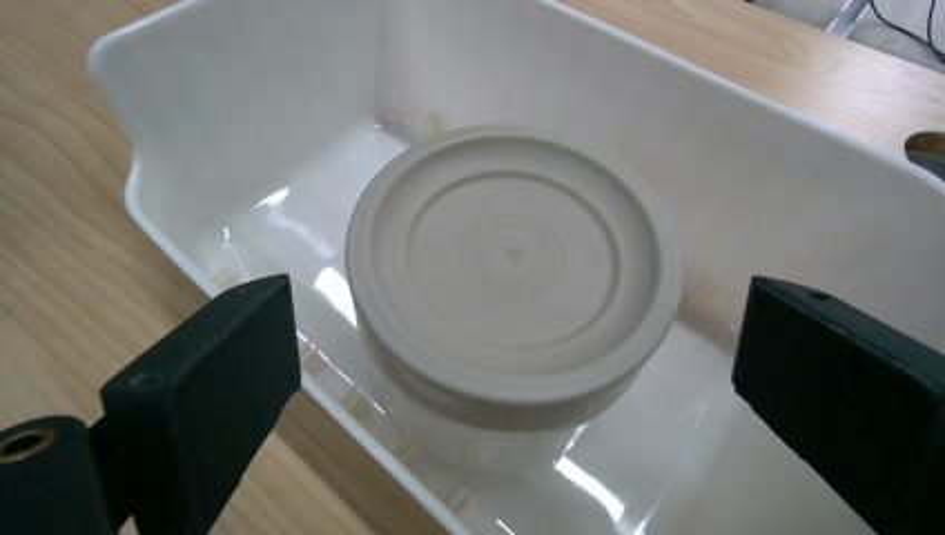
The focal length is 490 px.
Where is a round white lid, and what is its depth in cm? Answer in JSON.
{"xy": [515, 270], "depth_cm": 11.9}
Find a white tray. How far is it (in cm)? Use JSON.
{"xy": [273, 94], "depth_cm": 20.5}
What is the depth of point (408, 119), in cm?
25.3
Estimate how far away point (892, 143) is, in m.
0.276
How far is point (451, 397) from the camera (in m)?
0.098
